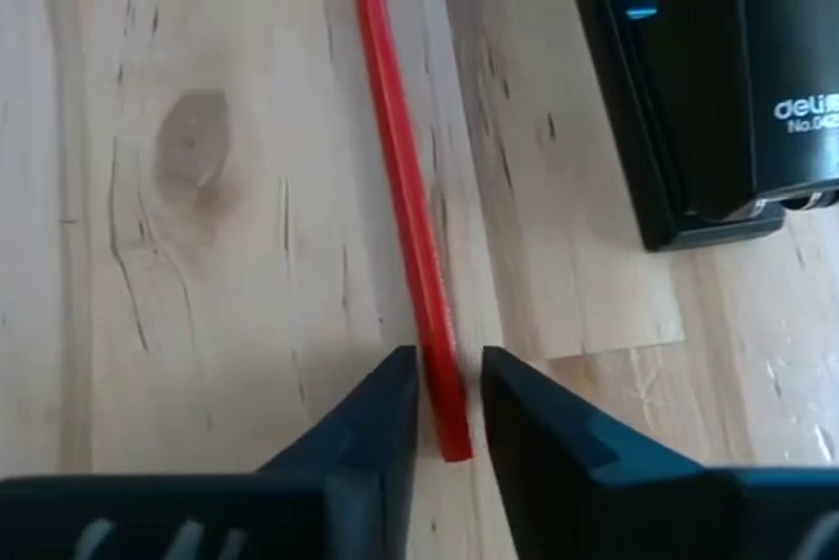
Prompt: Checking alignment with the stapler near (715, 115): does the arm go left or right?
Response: Right for the stapler near (715, 115).

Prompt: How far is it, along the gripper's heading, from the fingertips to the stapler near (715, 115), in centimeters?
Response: About 0.8 centimeters, forward only.

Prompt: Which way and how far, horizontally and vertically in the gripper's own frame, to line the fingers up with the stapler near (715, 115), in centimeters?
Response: It's 5.1 centimeters to the right and 5.1 centimeters up in the gripper's frame.

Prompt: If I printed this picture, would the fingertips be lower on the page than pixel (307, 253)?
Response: Yes.

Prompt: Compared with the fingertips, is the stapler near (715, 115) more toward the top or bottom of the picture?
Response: The stapler near (715, 115) is closer to the top edge than the fingertips.

